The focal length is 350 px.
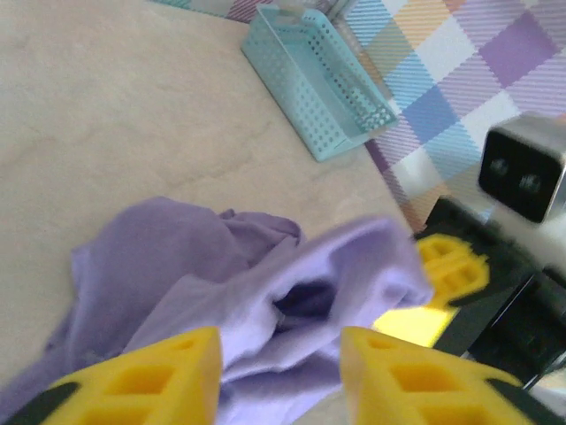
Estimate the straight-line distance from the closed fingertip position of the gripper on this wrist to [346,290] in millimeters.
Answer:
58

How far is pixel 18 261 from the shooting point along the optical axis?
12.39 inches

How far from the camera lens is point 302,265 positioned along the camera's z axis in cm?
14.3

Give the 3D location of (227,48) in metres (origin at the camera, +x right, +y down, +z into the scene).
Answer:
(-0.092, -0.301, 0.630)

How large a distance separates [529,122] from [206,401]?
18.5 cm

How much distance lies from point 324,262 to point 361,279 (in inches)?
0.67

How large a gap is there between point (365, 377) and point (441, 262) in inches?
4.87

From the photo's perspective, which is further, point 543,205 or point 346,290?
point 543,205

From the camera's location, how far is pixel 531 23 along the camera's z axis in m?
0.569

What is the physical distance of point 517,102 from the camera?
1.976 ft

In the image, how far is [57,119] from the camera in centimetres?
39.4

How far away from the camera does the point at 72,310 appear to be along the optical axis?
1.026 feet

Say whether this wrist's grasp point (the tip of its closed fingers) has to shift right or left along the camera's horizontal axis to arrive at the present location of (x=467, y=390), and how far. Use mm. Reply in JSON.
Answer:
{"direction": "right", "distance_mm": 33}

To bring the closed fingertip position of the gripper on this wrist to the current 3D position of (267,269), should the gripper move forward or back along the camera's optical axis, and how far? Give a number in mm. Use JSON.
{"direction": "forward", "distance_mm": 52}

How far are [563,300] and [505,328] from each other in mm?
31

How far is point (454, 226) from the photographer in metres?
0.210

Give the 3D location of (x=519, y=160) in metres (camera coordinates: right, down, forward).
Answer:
(0.116, -0.026, 0.166)

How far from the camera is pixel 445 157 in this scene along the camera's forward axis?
709 mm

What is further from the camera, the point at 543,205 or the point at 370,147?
the point at 370,147

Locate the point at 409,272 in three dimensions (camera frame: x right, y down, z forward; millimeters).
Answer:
(52, 23, 138)

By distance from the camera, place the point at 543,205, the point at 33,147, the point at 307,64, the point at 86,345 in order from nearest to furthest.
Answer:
the point at 543,205
the point at 86,345
the point at 33,147
the point at 307,64

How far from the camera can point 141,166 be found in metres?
0.427

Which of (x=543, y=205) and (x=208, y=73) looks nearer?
(x=543, y=205)

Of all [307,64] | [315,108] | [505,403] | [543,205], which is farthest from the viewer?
[307,64]

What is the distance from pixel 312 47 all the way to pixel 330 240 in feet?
2.400

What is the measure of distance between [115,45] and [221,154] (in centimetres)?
21.3

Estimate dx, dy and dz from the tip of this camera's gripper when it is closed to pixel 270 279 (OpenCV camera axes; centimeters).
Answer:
(-0.4, -0.9, 4.8)
